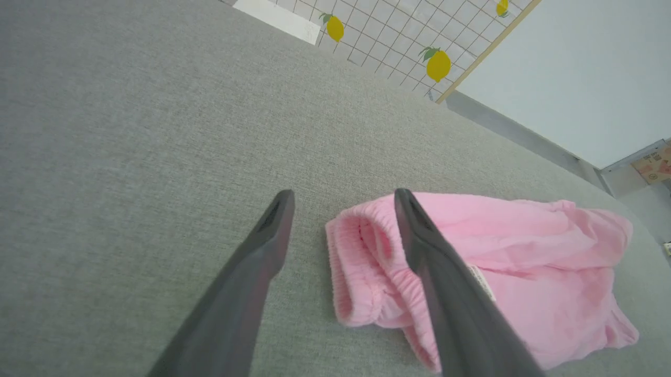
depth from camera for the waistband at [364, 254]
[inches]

5.6 in

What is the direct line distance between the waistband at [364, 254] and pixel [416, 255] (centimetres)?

6.4 cm

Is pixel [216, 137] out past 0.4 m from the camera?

no

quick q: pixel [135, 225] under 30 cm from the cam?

yes

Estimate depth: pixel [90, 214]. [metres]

0.124 m

